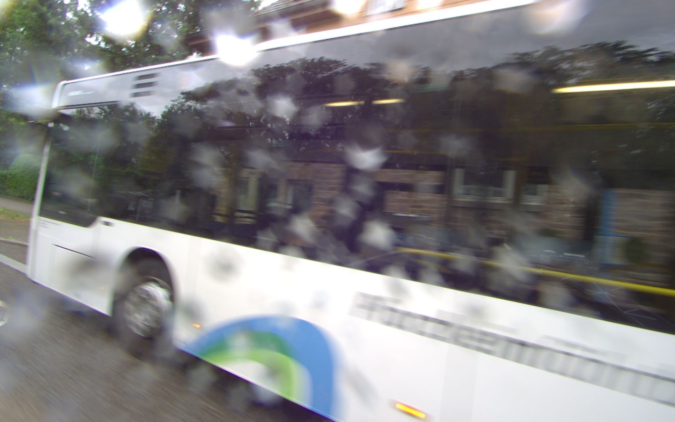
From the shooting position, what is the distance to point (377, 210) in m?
2.28

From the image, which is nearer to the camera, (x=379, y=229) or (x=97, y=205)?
(x=379, y=229)

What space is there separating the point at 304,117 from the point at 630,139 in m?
2.96

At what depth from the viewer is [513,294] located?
3300 millimetres

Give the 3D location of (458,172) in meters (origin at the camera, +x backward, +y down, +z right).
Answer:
(-4.21, -0.56, 1.45)

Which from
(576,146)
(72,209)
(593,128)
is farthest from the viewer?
(72,209)

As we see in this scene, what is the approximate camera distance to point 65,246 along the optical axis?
12.8 ft

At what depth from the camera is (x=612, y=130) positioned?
224 cm

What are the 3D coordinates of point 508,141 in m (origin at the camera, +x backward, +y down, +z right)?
(-1.79, -0.39, 0.88)

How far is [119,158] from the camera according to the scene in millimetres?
3600

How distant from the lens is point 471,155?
3.41m

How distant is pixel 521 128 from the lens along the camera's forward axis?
2.15 m

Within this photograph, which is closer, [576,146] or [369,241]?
[369,241]

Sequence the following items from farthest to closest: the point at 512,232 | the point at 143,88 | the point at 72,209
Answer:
the point at 72,209
the point at 143,88
the point at 512,232

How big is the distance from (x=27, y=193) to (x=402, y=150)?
70.9 ft

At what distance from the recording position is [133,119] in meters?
3.66

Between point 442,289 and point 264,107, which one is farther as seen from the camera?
point 442,289

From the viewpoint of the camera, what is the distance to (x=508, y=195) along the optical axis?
1.76 m

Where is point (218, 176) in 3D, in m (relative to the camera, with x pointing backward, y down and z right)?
(-3.02, -0.37, -1.05)

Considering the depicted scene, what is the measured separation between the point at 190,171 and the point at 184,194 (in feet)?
1.04

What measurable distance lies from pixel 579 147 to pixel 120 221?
15.0ft

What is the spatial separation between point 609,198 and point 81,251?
218 inches

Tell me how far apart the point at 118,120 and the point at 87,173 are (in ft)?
2.28
